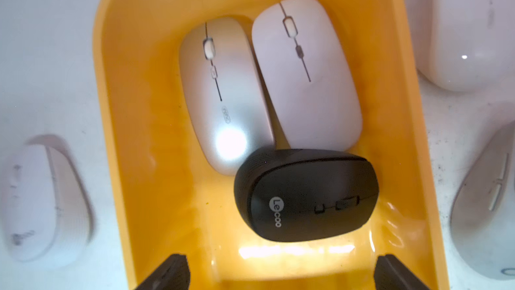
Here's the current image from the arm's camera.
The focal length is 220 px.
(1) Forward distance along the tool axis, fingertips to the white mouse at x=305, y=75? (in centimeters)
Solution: 9.6 cm.
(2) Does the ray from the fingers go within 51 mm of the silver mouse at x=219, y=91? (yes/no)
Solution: No.
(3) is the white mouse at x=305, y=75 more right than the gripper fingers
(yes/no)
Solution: Yes.
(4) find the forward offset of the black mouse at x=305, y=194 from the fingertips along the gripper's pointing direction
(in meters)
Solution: 0.048 m.
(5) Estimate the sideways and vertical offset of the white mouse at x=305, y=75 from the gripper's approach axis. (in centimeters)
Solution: Right by 1.1 cm, up by 5.8 cm.
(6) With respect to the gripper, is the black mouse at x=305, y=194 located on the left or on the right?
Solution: Right.
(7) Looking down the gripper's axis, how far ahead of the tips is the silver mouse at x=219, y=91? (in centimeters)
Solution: 9.1 cm.
